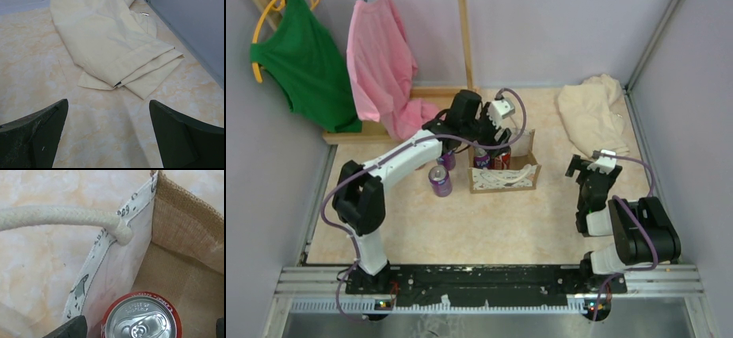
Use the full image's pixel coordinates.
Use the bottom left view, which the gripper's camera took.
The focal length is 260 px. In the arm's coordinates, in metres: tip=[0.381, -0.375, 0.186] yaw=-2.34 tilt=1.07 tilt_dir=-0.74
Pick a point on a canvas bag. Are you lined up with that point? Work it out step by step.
Canvas bag: at (200, 230)
Spot straight below the gripper: (155, 329)
Offset right in the image ~ 0.036 m
Offset up in the image ~ 0.075 m
Image right, in the arm's axes = (cos(yaw), sin(yaw)) = (cos(-2.34), sin(-2.34)) = (-0.696, -0.718)
Image up, in the arm's axes = (-sin(yaw), cos(yaw)) = (0.718, -0.696)
Move = offset right * image right + offset up * image up = 0.036 * (-0.696, -0.718) + 0.075 * (0.718, -0.696) = (0.029, -0.078) m
Target = tip + move = (0.381, -0.375) + (0.029, -0.078) = (0.410, -0.453) m
Distance to move = sqrt(0.029**2 + (-0.078)**2) = 0.083 m
Lined up (within 0.02 m)? 0.083 >= 0.02, so no
